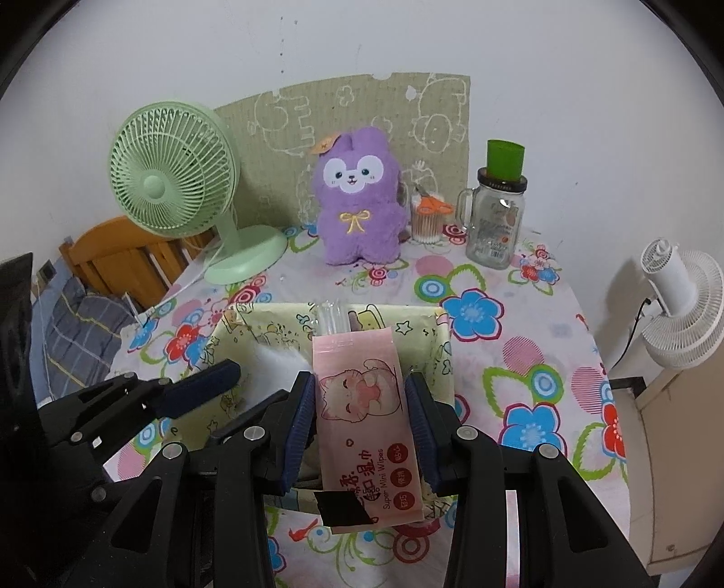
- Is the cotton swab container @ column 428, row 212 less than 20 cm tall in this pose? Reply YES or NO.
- YES
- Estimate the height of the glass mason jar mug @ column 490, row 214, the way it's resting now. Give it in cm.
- 13.1 cm
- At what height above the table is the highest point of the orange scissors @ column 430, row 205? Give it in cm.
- 8.0 cm
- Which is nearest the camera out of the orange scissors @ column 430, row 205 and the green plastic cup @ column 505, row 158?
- The green plastic cup
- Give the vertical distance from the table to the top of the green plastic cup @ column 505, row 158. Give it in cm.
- 18.5 cm
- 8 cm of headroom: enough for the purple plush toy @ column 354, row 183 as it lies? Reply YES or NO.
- NO
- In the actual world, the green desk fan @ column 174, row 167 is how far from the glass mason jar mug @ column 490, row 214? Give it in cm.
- 41.4 cm
